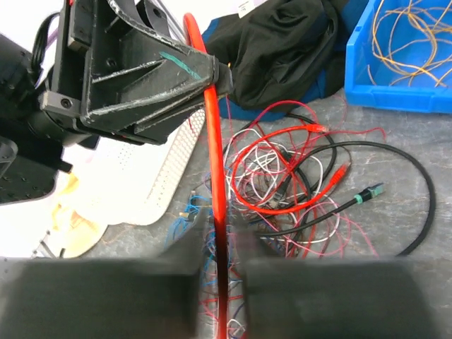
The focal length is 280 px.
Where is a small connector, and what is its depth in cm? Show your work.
Position in the image: (371, 192)
Endpoints: (356, 199), (383, 186)
Apparent size = √((383 - 356)² + (199 - 186)²) = 30 px
Actual size ≈ 4.1 cm
Distance from the camera = focal length · actual size / apparent size = 280 · 4.1 / 30 = 38.3 cm
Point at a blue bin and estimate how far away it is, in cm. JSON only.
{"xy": [419, 95], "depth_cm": 35.5}
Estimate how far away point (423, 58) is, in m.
0.43
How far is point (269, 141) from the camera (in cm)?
51.7
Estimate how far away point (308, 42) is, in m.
0.42
